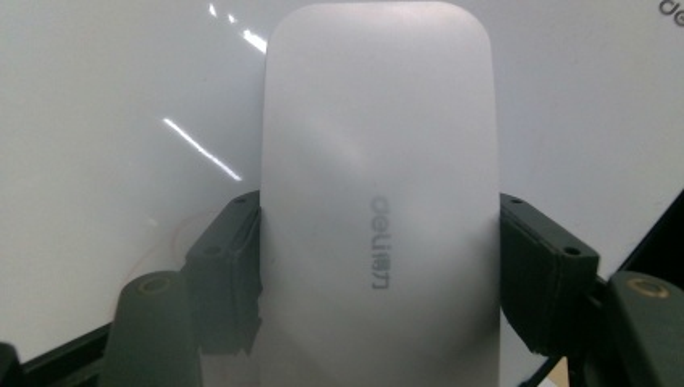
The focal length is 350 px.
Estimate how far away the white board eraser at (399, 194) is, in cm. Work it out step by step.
True span: about 5.9 cm
Edge pixels: (262, 194), (497, 194)
Span in the image = 497 - 262 = 235 px
Distance = focal length * true span / span in the image = 350 * 5.9 / 235 = 8.8 cm
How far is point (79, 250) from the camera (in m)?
0.12
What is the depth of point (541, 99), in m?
0.12
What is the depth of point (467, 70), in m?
0.09
